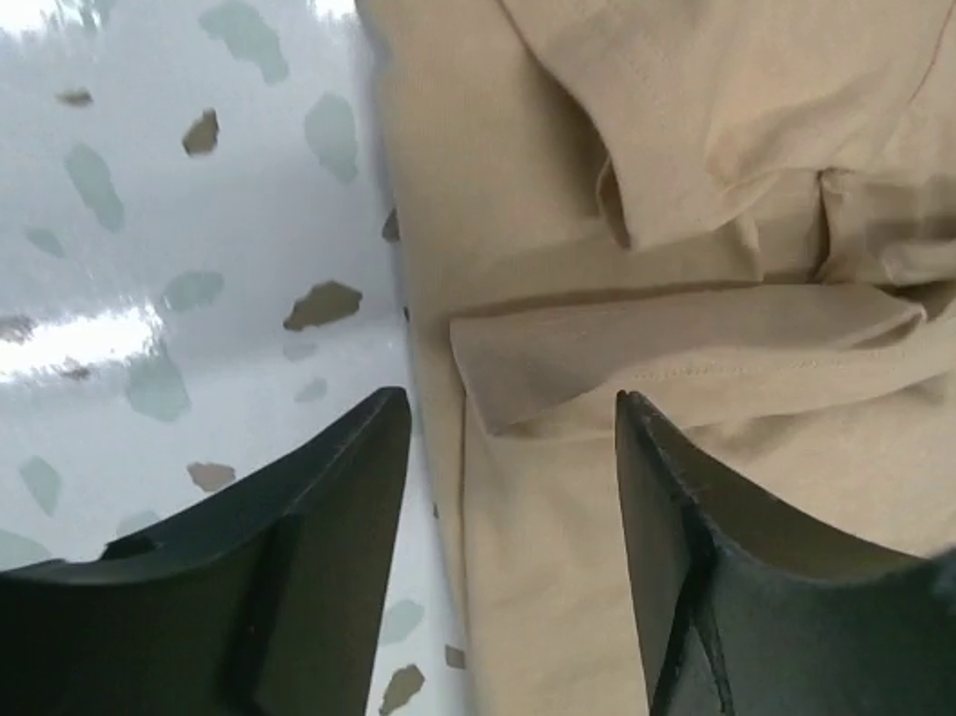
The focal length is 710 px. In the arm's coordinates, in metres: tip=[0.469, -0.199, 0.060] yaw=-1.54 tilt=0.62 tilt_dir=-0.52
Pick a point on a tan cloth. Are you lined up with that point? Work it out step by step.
Tan cloth: at (817, 46)
Going straight down, the gripper lands at: (470, 348)
Gap right in the picture ~ 0.103 m
Gap up in the picture ~ 0.073 m
Picture right, in the arm's axes = (cos(yaw), sin(yaw)) = (cos(-1.54), sin(-1.54)) = (0.031, -1.000)
Picture up, in the arm's axes = (-sin(yaw), cos(yaw)) = (1.000, 0.031)
Move = gap right * picture right + gap up * picture up = 0.103 * (0.031, -1.000) + 0.073 * (1.000, 0.031) = (0.076, -0.101) m
New position = tip + move = (0.469, -0.199) + (0.076, -0.101) = (0.545, -0.300) m
Length of the move = sqrt(0.076**2 + (-0.101)**2) = 0.126 m
Lined up (within 0.02 m)? 0.126 >= 0.02, so no
